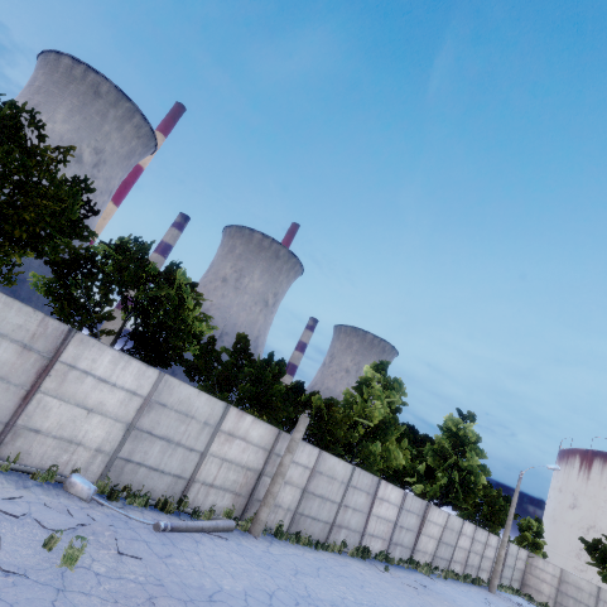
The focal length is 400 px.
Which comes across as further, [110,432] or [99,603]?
[110,432]

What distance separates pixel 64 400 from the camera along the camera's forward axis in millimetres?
11435

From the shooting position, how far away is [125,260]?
17.9 metres

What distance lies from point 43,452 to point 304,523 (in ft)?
38.3

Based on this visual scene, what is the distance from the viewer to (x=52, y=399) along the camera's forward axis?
11.2m

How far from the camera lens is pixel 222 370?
20.3 m

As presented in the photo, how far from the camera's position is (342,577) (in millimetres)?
15380

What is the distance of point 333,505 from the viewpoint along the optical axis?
64.4 feet

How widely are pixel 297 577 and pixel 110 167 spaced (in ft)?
261

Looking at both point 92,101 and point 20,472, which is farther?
point 92,101

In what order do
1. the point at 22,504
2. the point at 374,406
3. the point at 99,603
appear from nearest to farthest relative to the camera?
the point at 99,603, the point at 22,504, the point at 374,406

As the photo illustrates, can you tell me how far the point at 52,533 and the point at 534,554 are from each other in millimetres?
46993

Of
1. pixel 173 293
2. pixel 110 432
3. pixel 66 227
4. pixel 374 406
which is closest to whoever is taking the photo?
pixel 110 432

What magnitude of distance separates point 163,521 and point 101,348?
512 cm

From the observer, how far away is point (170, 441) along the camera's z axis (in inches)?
540

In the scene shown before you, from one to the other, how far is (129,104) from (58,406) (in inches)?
3064

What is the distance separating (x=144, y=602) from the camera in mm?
7461

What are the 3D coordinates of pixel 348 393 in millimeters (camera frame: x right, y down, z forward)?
(3024, 5959, 26925)

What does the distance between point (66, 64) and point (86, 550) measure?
8489 cm

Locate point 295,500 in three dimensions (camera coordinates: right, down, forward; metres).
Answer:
(-0.33, 8.63, 17.89)

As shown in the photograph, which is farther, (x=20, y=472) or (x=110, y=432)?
(x=110, y=432)

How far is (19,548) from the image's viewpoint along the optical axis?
7.21 m

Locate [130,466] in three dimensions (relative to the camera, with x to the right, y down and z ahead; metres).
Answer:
(-5.44, 5.13, 12.87)
